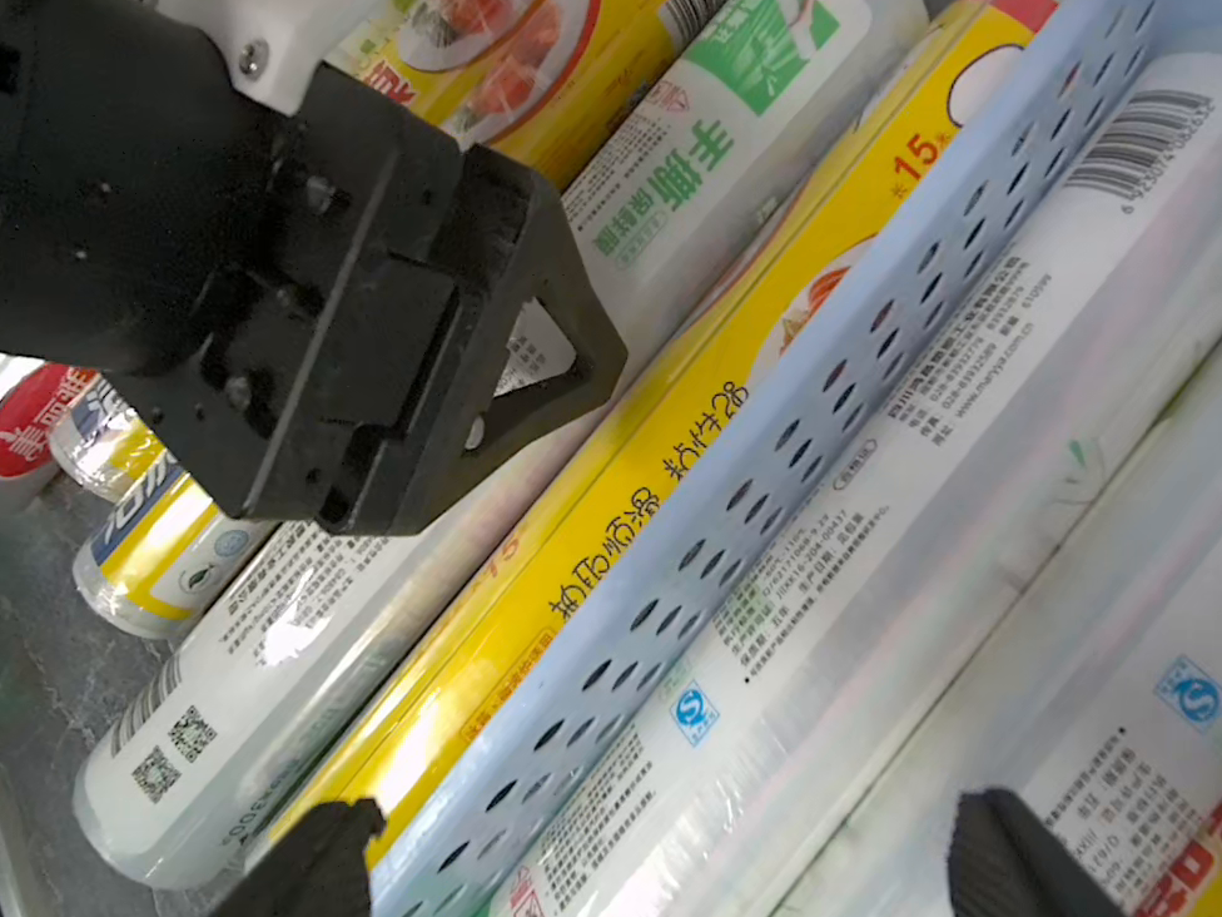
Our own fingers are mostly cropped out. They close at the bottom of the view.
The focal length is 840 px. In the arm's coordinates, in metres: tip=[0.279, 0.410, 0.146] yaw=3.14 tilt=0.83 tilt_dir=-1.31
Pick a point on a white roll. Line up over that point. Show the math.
White roll: pixel (1134, 678)
Going straight down, the gripper lands at: (773, 791)
Gap right in the image: about 0.070 m
Gap up in the image: about 0.021 m
Image right, in the arm's axes = (cos(yaw), sin(yaw)) = (cos(3.14), sin(3.14)) = (-1.000, 0.002)
Image up, in the arm's axes = (-sin(yaw), cos(yaw)) = (-0.002, -1.000)
Move = gap right * image right + gap up * image up = 0.070 * (-1.000, 0.002) + 0.021 * (-0.002, -1.000) = (-0.070, -0.021) m
New position = tip + move = (0.279, 0.410) + (-0.070, -0.021) = (0.209, 0.389) m
Length of the move = sqrt((-0.070)^2 + (-0.021)^2) = 0.073 m
Lined up before moving (within 0.02 m)? 0.073 >= 0.02, so no
